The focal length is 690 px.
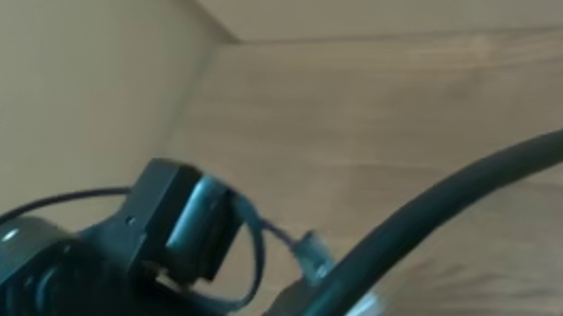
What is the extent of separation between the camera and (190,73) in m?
1.102

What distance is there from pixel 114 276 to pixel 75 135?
2.060 ft

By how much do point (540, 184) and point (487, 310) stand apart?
121 mm

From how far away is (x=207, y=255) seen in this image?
1.357 feet

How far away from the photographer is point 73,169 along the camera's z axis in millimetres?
973

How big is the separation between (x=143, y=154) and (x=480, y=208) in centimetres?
56.2

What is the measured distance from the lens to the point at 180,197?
412 mm

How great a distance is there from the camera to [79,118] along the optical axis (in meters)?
0.972

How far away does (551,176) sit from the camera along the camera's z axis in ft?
2.031

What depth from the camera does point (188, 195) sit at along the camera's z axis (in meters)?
0.415

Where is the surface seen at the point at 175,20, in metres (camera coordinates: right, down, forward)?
(-0.165, -0.211, 1.071)

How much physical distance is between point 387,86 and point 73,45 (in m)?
0.440

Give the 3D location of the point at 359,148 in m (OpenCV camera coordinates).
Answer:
(0.086, -0.010, 0.792)

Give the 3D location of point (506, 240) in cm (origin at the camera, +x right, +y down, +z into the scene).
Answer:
(19.3, 7.2, 61.3)

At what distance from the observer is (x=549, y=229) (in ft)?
1.946

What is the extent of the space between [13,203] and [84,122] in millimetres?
154

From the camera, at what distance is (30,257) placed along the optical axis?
354 millimetres

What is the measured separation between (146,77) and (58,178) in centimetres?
20.5
